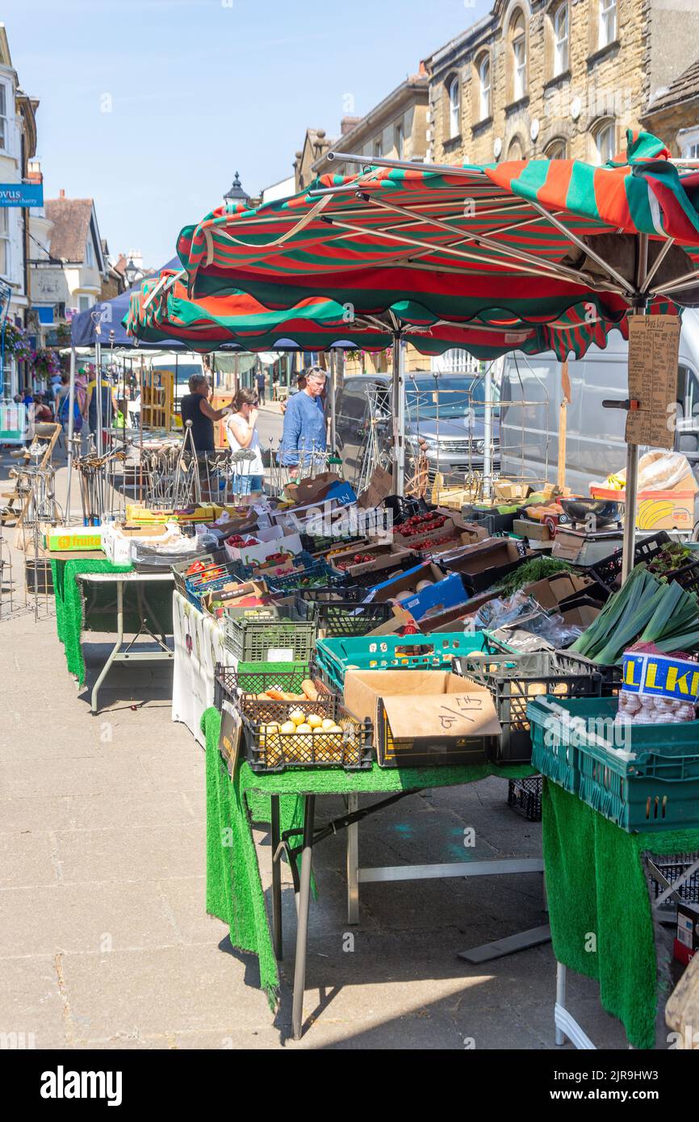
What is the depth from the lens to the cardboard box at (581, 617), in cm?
556.6
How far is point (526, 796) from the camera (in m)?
5.879
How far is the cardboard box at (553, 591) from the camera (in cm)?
600.4
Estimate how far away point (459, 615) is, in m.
5.777
